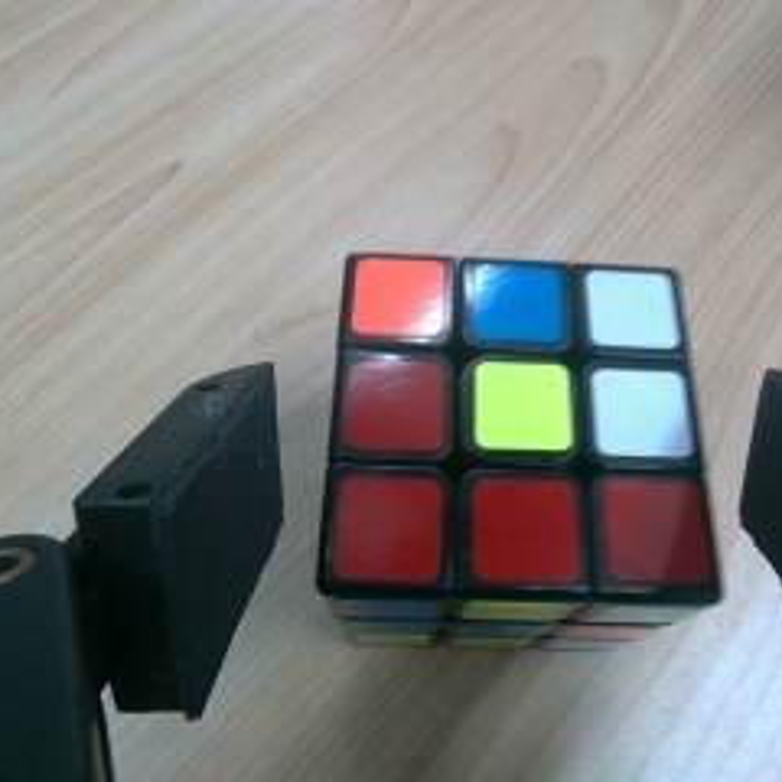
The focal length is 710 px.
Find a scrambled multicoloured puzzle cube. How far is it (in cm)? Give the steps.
Location: (519, 535)
Edges: (331, 447), (703, 460)
Span in pixels = √((703 − 331)² + (460 − 447)²) = 372 px
Physical span ≈ 5.4 cm
Depth = focal length × physical span / span in pixels = 710 × 5.4 / 372 = 10.3 cm
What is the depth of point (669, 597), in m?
0.096
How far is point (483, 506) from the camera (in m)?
0.099
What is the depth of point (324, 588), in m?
0.095
